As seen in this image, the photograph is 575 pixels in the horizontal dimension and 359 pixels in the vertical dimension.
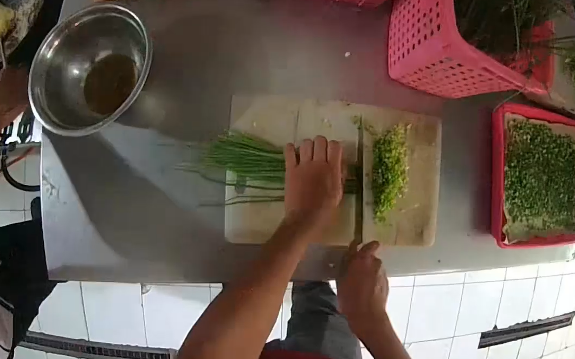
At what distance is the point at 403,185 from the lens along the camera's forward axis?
0.525 m

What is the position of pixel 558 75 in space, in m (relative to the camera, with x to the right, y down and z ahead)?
(0.547, -0.241, 0.492)

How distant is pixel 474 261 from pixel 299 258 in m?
0.359

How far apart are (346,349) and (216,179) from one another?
39.2 centimetres

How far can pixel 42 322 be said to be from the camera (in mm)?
1150

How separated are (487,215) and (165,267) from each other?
0.589m

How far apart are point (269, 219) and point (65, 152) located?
0.362 m

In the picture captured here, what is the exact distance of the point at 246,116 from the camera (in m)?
0.500

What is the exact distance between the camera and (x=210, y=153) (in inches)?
19.61

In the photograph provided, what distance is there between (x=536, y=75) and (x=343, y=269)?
40.6 centimetres

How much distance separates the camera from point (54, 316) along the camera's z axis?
1.162 metres

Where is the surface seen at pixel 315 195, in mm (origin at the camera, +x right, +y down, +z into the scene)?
(39, 22, 461)

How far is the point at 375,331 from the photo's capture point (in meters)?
0.402

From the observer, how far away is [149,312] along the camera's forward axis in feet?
4.103

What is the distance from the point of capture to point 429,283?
1401 millimetres

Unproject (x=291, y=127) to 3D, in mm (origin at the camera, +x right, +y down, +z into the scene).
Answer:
(6, -79, 504)

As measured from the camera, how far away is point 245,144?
0.498m
